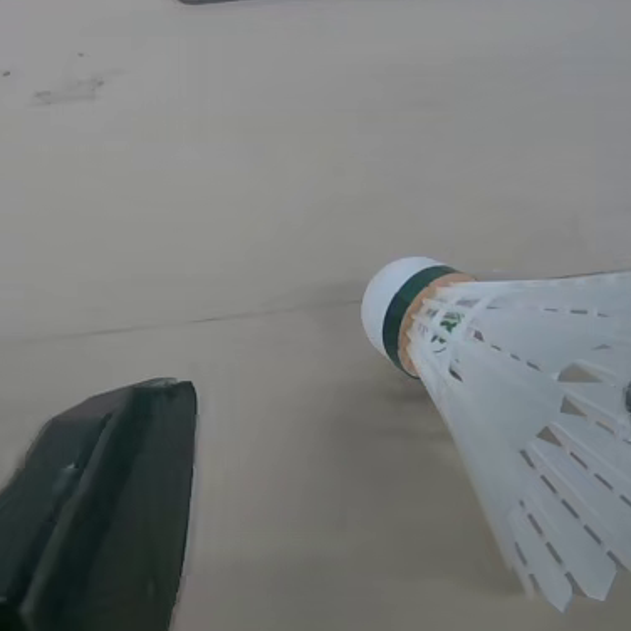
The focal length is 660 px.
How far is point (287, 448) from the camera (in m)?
0.14
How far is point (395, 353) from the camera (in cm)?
14.1
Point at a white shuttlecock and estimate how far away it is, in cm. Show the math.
Pixel: (527, 366)
Endpoints: (561, 610), (568, 279)
Span in the image = √((568 − 561)² + (610 − 279)²) = 331 px
Real span ≈ 6.0 cm
Depth = focal length × real span ÷ span in the image = 660 × 6.0 ÷ 331 = 12.0 cm
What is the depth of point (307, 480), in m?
0.13
